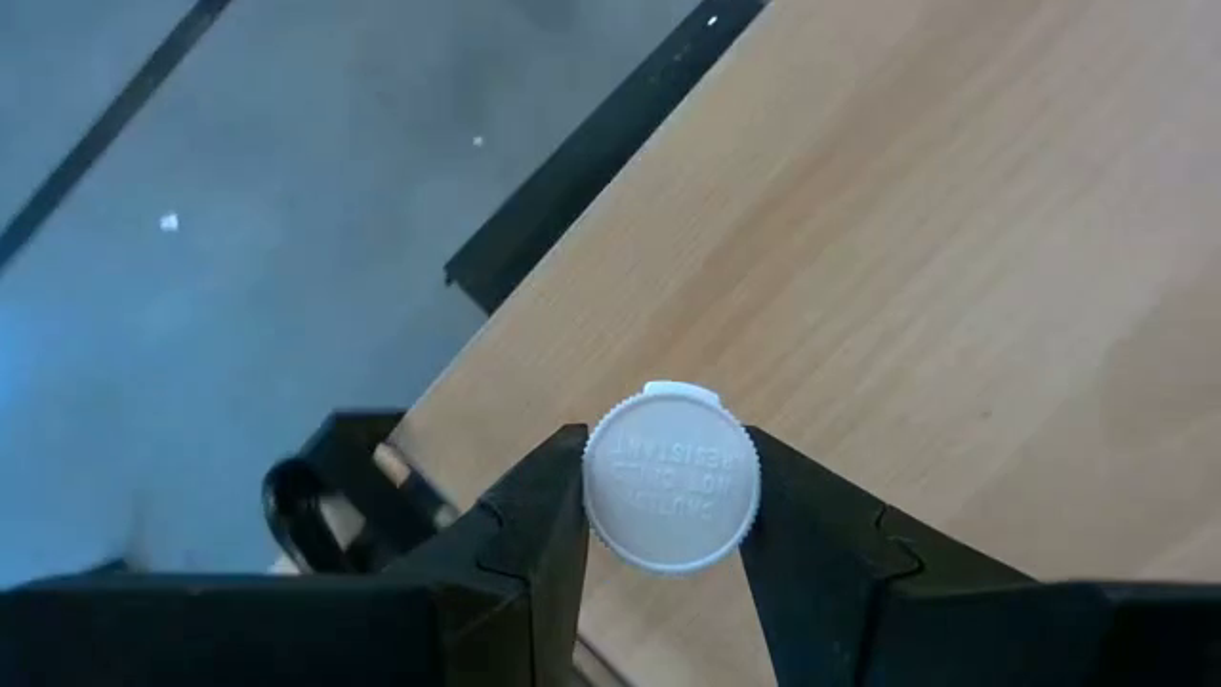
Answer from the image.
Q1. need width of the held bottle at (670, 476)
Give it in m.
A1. 0.026 metres

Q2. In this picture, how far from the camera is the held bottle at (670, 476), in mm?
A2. 90 millimetres

